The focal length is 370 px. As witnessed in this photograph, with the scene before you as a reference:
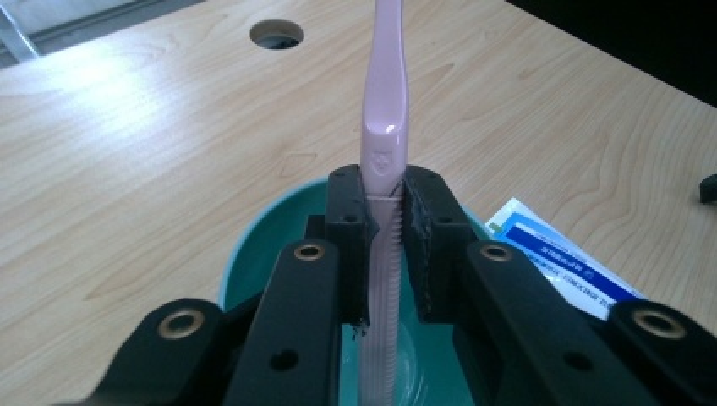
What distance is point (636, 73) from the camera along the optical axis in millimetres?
363

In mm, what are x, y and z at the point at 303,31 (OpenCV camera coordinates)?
(-51, -160, 341)

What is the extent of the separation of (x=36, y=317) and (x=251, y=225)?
15.5 centimetres

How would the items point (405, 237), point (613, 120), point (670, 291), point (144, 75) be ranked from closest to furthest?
1. point (405, 237)
2. point (670, 291)
3. point (144, 75)
4. point (613, 120)

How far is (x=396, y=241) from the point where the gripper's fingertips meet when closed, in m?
0.015

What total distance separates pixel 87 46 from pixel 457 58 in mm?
317

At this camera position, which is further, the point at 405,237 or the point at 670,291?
the point at 670,291

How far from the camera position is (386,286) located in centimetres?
10.3

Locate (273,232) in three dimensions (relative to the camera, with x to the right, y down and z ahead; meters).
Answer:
(-0.025, 0.009, 0.107)

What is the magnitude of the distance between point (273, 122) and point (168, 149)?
2.90 inches

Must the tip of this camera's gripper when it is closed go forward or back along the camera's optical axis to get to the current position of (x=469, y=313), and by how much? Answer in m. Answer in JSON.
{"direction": "back", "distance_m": 0.036}

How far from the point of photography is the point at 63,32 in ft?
3.895

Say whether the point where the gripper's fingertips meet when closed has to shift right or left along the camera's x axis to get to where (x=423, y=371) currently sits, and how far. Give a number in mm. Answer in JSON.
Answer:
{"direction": "right", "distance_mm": 21}

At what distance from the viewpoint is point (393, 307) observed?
0.106 metres

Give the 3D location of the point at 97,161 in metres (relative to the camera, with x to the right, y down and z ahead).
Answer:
(-0.169, -0.027, 0.236)

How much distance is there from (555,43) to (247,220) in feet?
1.179

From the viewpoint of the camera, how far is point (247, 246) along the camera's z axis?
0.110 m

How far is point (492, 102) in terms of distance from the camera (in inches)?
12.33

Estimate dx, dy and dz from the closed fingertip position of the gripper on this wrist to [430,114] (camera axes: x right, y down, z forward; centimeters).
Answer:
(4.8, -7.4, 18.5)

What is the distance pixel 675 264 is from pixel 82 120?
0.414m

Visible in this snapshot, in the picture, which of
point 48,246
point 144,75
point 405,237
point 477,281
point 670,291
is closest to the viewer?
point 477,281

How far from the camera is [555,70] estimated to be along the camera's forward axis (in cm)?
35.1

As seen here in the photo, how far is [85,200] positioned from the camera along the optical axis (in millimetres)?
220

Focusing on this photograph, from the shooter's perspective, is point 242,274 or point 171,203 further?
point 171,203

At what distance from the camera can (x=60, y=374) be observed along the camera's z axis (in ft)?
0.554

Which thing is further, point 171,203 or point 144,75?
point 144,75

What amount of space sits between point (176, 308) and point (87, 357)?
0.515ft
